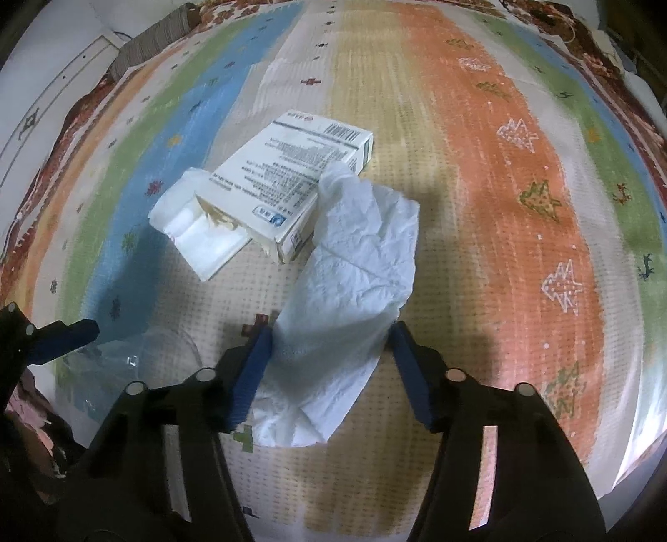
greater camera distance (the long crumpled tissue @ (359, 292), the torn white box @ (292, 184))	The torn white box.
the striped cloth @ (480, 175) distance to camera	5.9 inches.
range to the point at (305, 270)	4.7 inches.
distance the point at (524, 222) to the long crumpled tissue @ (359, 292)	5.0 inches.
the point at (448, 60) depth from viewpoint	8.2 inches.
which nearer the point at (134, 213) or the point at (311, 48)	The point at (134, 213).
sensor-to-point at (524, 222) distance	5.3 inches.
